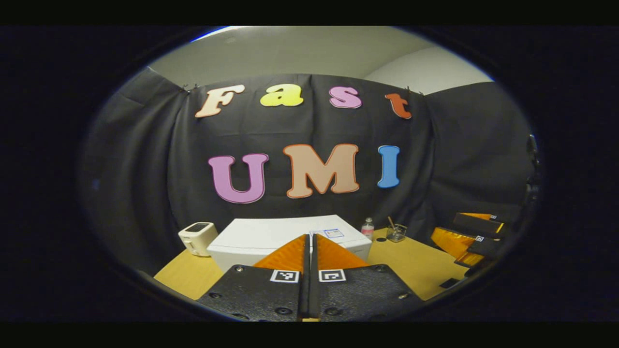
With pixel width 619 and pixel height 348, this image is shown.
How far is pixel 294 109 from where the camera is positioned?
592mm

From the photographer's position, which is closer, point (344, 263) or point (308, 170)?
point (344, 263)

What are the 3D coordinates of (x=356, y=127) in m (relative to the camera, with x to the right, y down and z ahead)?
(0.198, -0.249, 0.626)

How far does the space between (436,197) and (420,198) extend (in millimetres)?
96

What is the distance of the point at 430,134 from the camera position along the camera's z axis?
25.63 inches

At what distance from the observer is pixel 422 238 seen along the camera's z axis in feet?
1.915

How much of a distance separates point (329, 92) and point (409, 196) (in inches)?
26.71

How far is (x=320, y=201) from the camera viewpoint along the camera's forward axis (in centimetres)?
61.8

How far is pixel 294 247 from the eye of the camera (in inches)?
4.19

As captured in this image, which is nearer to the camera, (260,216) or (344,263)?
(344,263)

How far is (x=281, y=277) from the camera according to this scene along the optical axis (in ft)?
0.198

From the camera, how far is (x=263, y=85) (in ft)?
1.853

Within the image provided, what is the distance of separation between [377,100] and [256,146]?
2.130 feet

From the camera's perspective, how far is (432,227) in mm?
569

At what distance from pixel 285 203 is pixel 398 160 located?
1.898 ft

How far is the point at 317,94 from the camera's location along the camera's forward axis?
0.591m

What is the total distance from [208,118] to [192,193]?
1.246ft

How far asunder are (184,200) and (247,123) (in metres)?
0.484

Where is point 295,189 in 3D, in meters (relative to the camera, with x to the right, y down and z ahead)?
(-0.060, 0.053, 0.591)

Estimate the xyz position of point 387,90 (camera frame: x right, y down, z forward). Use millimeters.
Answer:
(424, -553, 655)
